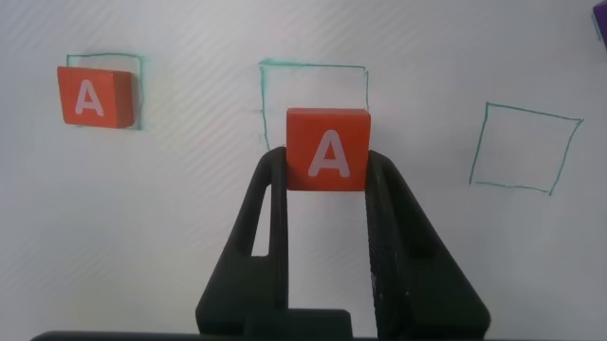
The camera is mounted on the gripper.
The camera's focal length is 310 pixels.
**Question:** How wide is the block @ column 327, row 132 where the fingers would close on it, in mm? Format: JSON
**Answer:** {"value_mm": 30}

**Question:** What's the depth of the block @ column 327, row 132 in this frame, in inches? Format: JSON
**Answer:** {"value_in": 4.3}

